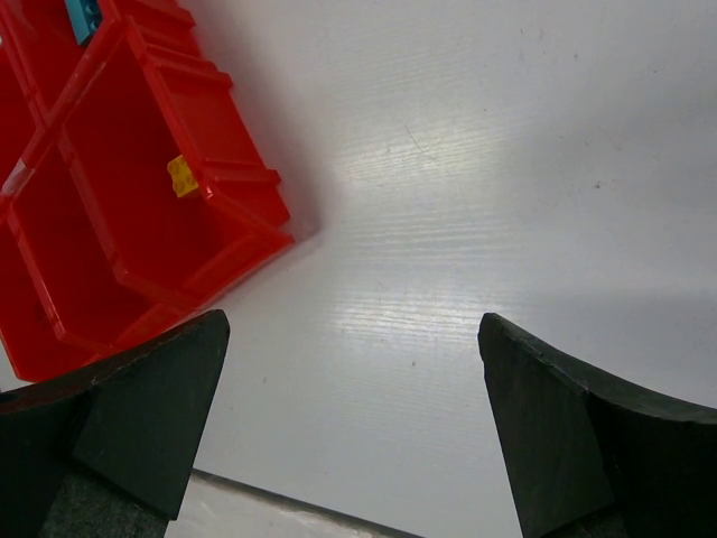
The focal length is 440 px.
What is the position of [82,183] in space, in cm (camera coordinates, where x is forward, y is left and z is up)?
(33.7, 22.1, 6.5)

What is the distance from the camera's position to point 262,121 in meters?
0.341

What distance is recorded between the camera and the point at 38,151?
35.5 cm

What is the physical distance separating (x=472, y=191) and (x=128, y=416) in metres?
0.227

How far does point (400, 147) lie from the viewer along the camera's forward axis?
0.947ft

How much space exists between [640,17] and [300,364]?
314 millimetres

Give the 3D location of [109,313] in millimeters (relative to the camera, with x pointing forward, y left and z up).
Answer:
(421, 249, -45)

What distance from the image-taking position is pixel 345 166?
0.311m

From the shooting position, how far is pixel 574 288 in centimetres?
25.0

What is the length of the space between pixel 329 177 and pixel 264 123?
73 millimetres

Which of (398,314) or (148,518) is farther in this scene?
(398,314)

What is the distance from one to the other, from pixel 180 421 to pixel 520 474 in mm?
88

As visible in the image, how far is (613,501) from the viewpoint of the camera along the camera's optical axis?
0.068m

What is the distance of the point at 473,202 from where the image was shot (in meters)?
0.271

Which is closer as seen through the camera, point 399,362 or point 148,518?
point 148,518

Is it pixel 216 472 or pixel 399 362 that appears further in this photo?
pixel 216 472

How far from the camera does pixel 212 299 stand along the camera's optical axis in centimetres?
35.9
